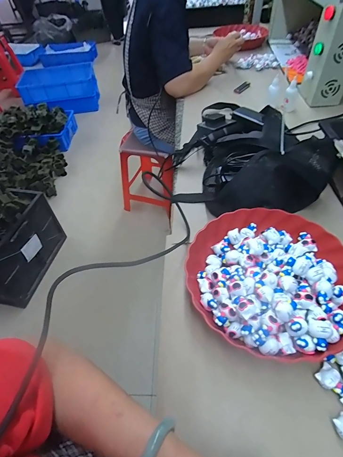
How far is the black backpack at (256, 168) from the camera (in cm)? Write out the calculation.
Opposite edges: (176, 163), (337, 155)
Actual size ≈ 34.7 cm
Size in pixels = √((337 − 176)² + (163 − 155)²) = 161 px
Focal length ≈ 260 px
Distance = focal length × actual size ÷ size in pixels = 260 × 34.7 ÷ 161 = 56.0 cm
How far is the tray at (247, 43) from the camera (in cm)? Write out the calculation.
Opposite edges: (213, 35), (268, 35)
Actual size ≈ 25.3 cm
Size in pixels = 268 − 213 = 55 px
Distance = focal length × actual size ÷ size in pixels = 260 × 25.3 ÷ 55 = 119.6 cm
